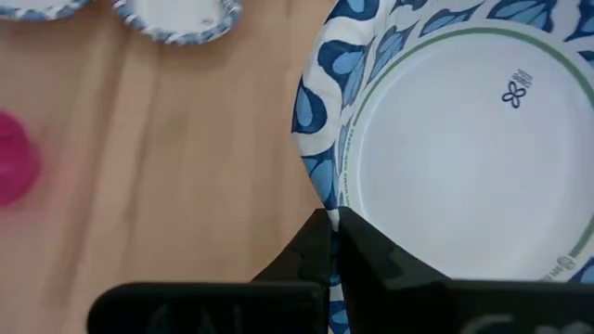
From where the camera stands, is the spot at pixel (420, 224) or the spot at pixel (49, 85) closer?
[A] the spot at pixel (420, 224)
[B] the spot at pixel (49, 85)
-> [A]
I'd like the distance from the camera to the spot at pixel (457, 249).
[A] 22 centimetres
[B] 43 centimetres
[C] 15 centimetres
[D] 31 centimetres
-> [C]
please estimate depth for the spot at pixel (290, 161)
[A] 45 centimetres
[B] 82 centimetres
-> [A]
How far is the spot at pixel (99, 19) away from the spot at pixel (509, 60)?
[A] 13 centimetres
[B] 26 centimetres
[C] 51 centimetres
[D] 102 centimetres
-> [C]
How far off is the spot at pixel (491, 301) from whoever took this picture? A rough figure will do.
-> 3 centimetres
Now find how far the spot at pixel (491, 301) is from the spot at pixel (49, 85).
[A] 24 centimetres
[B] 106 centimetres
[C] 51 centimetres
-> [C]
